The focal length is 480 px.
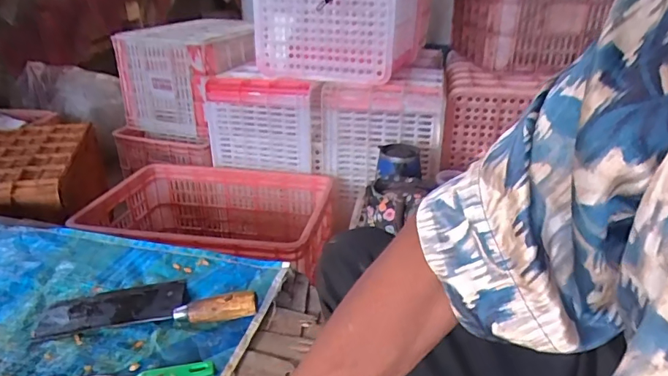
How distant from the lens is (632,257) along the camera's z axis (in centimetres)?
23.8

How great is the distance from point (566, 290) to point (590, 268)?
0.134ft

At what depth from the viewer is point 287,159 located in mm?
1261

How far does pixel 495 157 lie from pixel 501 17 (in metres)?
1.10

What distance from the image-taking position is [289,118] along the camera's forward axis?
1207mm

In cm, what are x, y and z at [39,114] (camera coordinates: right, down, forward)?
(-96.0, -23.9, 155.0)

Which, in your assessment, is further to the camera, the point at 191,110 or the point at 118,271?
the point at 191,110

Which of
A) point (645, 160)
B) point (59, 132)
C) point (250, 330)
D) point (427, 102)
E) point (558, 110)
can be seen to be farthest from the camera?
point (59, 132)

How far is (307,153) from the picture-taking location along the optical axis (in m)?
1.26

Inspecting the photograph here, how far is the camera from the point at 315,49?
1190 millimetres

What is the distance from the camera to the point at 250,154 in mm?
1262

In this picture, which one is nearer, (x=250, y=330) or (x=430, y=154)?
(x=250, y=330)

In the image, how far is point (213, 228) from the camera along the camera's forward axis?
131.8 centimetres

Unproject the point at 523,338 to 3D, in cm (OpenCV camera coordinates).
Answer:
(11.3, 9.0, 28.4)

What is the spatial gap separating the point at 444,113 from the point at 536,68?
0.31 m

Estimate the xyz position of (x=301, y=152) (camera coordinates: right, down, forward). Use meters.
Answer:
(-0.087, -0.094, 1.269)

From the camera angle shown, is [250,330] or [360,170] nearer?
[250,330]

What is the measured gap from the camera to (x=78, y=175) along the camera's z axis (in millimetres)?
1223

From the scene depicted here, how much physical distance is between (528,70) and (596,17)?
0.682ft

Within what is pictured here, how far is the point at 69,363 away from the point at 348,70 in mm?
873

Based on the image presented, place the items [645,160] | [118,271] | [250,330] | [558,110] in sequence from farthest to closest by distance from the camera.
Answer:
[118,271], [250,330], [558,110], [645,160]

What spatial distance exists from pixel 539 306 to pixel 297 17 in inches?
40.58

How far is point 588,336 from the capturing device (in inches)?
11.24
